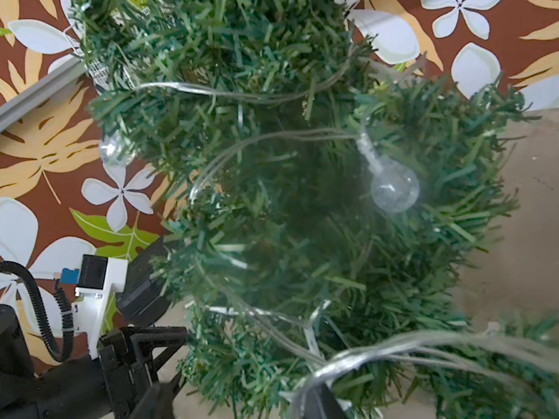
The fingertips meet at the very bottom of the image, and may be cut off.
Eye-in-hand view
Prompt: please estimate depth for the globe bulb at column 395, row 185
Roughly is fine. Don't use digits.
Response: Fourteen centimetres

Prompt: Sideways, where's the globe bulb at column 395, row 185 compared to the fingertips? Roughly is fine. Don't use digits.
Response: Right: six centimetres

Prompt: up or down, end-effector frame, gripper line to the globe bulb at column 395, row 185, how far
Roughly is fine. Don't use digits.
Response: Up: three centimetres

